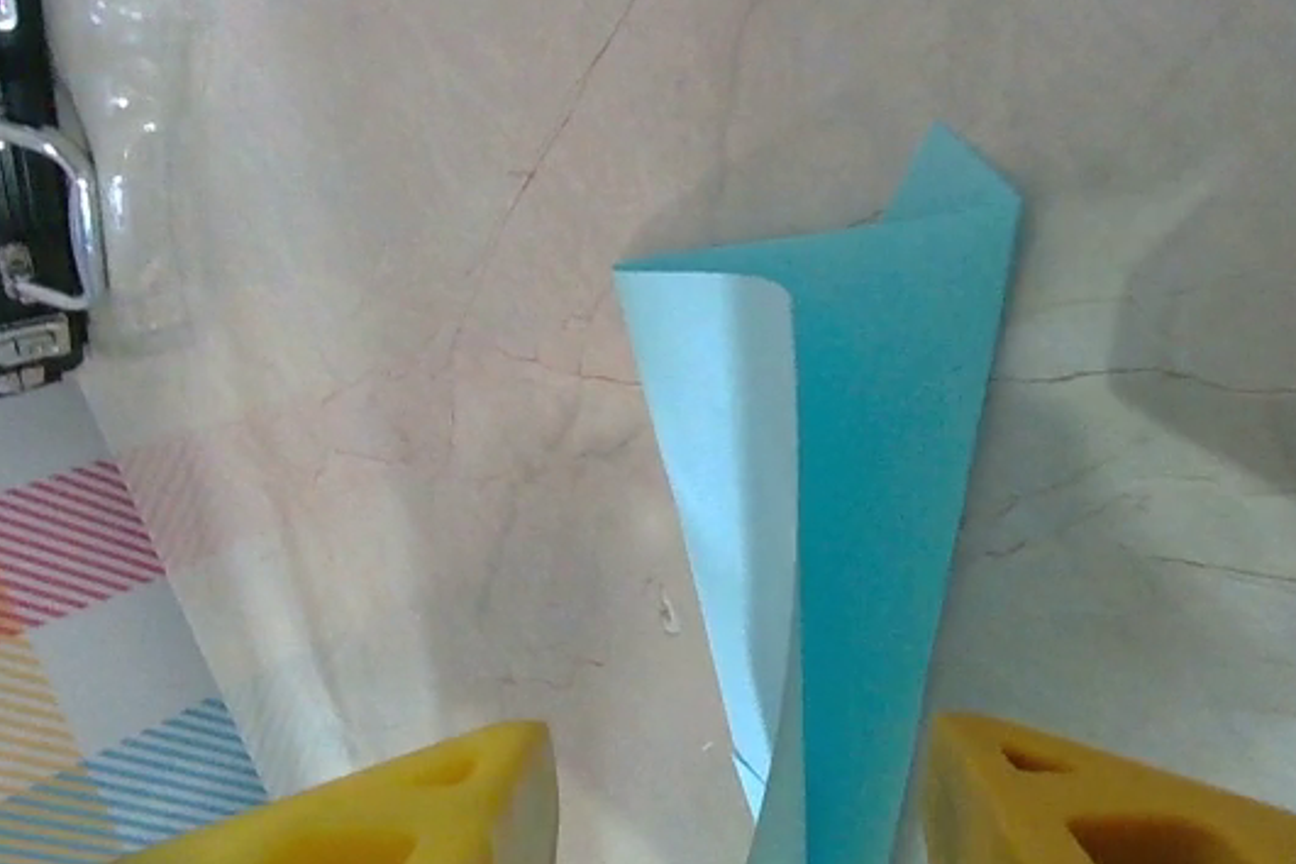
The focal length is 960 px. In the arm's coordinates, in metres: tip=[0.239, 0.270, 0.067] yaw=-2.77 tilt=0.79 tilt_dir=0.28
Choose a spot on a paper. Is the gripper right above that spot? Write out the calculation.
Paper: at (892, 455)
Spot straight below the gripper: (1033, 549)
Gap right in the picture ~ -0.020 m
Gap up in the picture ~ 0.010 m
Picture right, in the arm's axes = (cos(yaw), sin(yaw)) = (cos(-2.77), sin(-2.77)) = (-0.932, -0.363)
Picture up, in the arm's axes = (-sin(yaw), cos(yaw)) = (0.363, -0.932)
Move = gap right * picture right + gap up * picture up = -0.020 * (-0.932, -0.363) + 0.010 * (0.363, -0.932) = (0.022, -0.002) m
Target = tip + move = (0.239, 0.270) + (0.022, -0.002) = (0.261, 0.268) m
Length of the move = sqrt(0.022**2 + (-0.002)**2) = 0.022 m
Lined up (within 0.02 m)? 0.022 >= 0.02, so no
